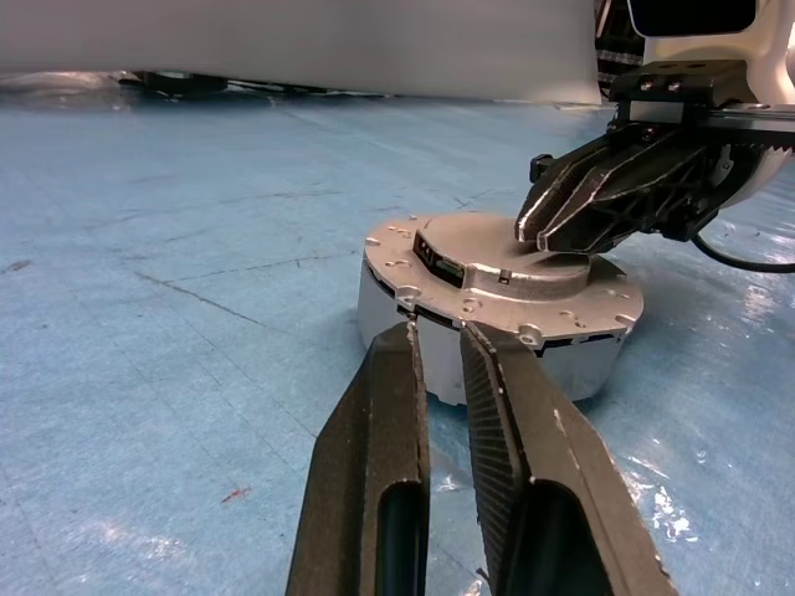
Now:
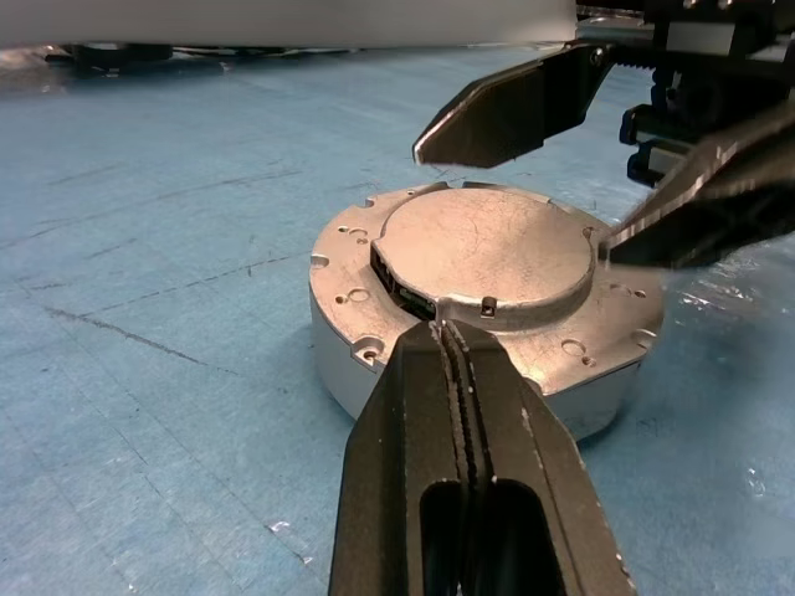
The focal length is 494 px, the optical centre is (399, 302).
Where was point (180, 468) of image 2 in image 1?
[247, 391]
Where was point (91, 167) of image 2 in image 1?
[163, 172]
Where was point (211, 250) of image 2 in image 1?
[266, 244]
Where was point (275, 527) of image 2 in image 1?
hidden
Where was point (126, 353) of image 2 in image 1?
[201, 311]
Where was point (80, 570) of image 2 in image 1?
[176, 445]
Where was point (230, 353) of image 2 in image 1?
[283, 319]
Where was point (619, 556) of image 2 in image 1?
on the gripper
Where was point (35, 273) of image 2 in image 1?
[125, 248]
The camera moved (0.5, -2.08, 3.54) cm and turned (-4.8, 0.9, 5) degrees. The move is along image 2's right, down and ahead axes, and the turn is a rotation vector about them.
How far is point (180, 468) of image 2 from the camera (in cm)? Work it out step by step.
Match in image 1: (247, 391)
Lens distortion: small
Corrected for the turn = (247, 391) rotated by (4.8, -0.9, -5) degrees = (247, 362)
Shift in y = 362 - 468 = -106 px
Pixels from centre = 362 - 302 = 60 px
Depth = (focal length * move down - pixels from centre * move ahead) / shift = (494 * (-2.08) - 60 * 3.54) / (-106) = (-1027.52 - 212.4) / (-106) = -1239.92 / (-106) = 11.7 cm
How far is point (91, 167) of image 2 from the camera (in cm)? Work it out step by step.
Match in image 1: (163, 172)
Lens distortion: small
Corrected for the turn = (163, 172) rotated by (4.8, -0.9, -5) degrees = (135, 148)
Shift in x = 135 - 91 = 44 px
Pixels from centre = 135 - 399 = -264 px
Depth = (focal length * move right - pixels from centre * move ahead) / shift = (494 * 0.5 - (-264) * 3.54) / 44 = (247 - (-934.56)) / 44 = 1181.56 / 44 = 26.9 cm
